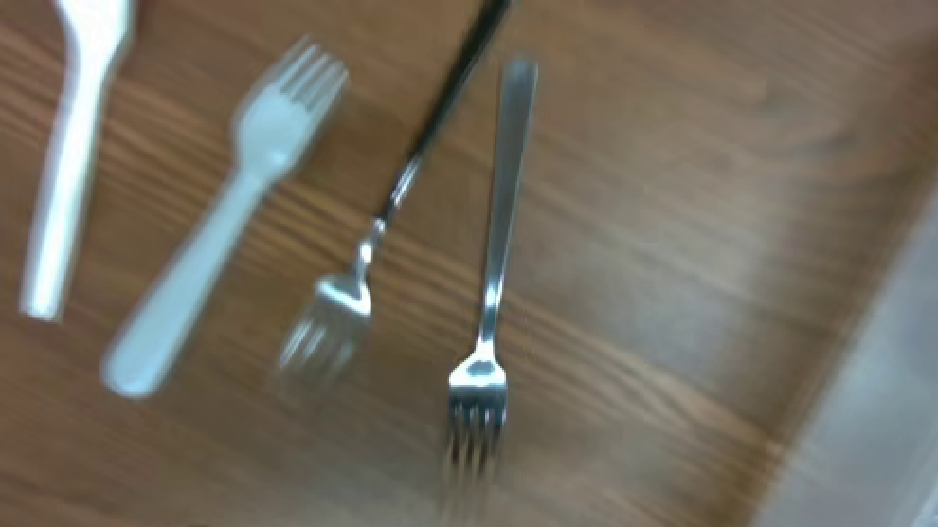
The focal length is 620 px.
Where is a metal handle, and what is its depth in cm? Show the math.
Location: (520, 76)
Opposite edges: (477, 345), (523, 61)
Size in pixels = sqrt((523 - 477)^2 + (345 - 61)^2) = 288 px
Real size ≈ 11.5 cm
Depth = focal length * real size / size in pixels = 620 * 11.5 / 288 = 24.8 cm
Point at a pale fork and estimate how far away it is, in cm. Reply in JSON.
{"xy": [71, 162], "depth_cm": 24.0}
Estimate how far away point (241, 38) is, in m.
0.239
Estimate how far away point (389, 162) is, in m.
0.246
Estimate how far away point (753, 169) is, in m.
0.251
